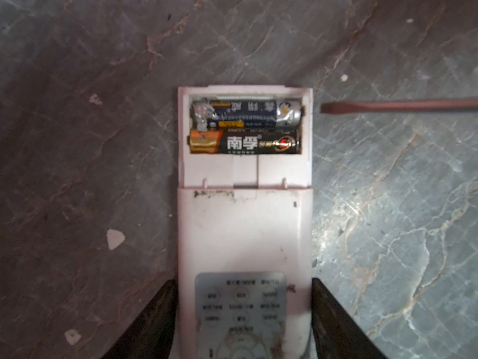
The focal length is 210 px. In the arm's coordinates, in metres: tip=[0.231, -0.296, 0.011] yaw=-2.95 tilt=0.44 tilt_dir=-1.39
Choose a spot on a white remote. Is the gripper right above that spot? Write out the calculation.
White remote: pixel (244, 232)
Spot straight below the gripper: (240, 292)
Offset right in the image ≈ 0.001 m
Offset up in the image ≈ 0.028 m
Image right, in the arm's axes = (cos(yaw), sin(yaw)) = (cos(-2.95), sin(-2.95)) = (-0.982, -0.190)
Image up, in the arm's axes = (-sin(yaw), cos(yaw)) = (0.190, -0.982)
Move = offset right × image right + offset up × image up = 0.001 × (-0.982, -0.190) + 0.028 × (0.190, -0.982) = (0.004, -0.028) m
Target = tip + move = (0.231, -0.296) + (0.004, -0.028) = (0.235, -0.324) m
Length of the move = √(0.004² + (-0.028)²) = 0.028 m
Lined up (within 0.02 m)? 0.028 ≥ 0.02, so no
